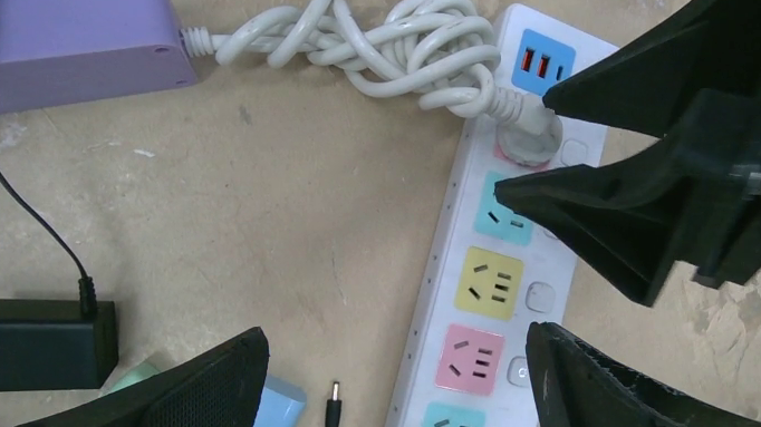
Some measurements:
- Suppose the gripper picks items starting from the bottom of the frame and working up. Which of the plug or the loose barrel lead does it pick first?
(a) the plug
(b) the loose barrel lead
- b
- Sliding the black adapter away from the plug? Push it left or right, as the camera sees it?
(a) right
(b) left
- b
- Would a rightward sideways sweep of the gripper, in the camera's view, be the direction that could clip the socket?
(a) yes
(b) no
- a
- Pushing the black adapter away from the socket: left or right, camera view?
(a) right
(b) left
- b
- Of the two ends of the x-interval covering the plug and the loose barrel lead, which, left or right, is set by the plug?
(a) right
(b) left
- a
